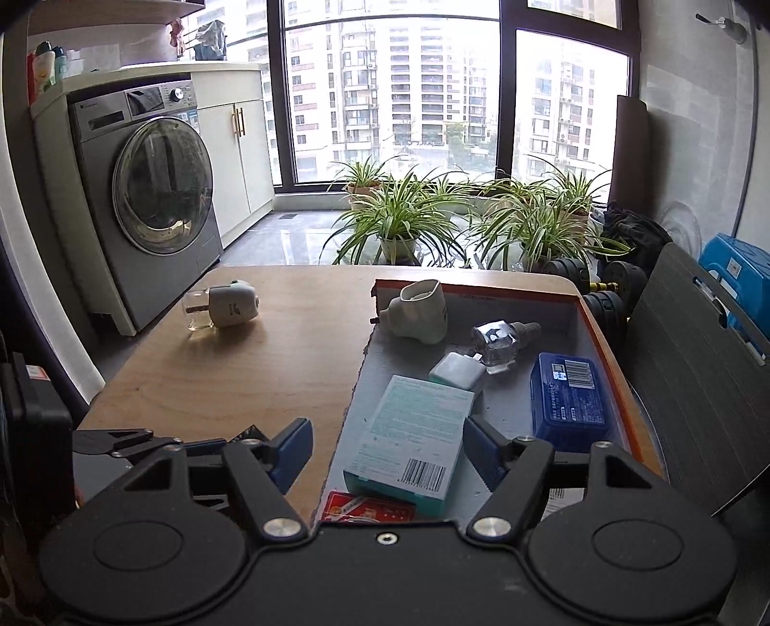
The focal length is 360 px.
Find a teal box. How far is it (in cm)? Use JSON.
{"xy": [414, 434], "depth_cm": 24.4}
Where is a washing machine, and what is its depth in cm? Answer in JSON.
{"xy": [154, 212], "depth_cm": 94.8}
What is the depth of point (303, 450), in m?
0.12
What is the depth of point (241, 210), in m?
1.57
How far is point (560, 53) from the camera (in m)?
1.22
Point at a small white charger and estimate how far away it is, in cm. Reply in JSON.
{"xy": [457, 371], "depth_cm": 29.6}
